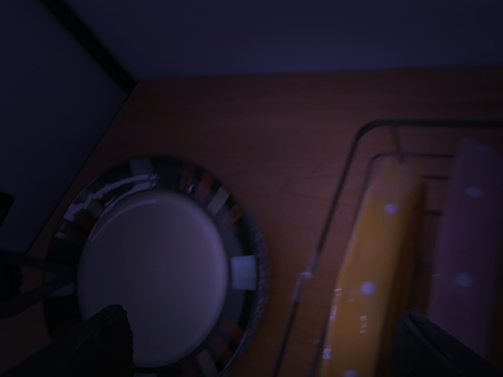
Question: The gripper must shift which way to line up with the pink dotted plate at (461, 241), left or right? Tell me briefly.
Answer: right

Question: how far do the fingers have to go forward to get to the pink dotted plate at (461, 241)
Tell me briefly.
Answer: Roughly 8.6 cm ahead of the tips.

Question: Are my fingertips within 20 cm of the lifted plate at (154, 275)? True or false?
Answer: false

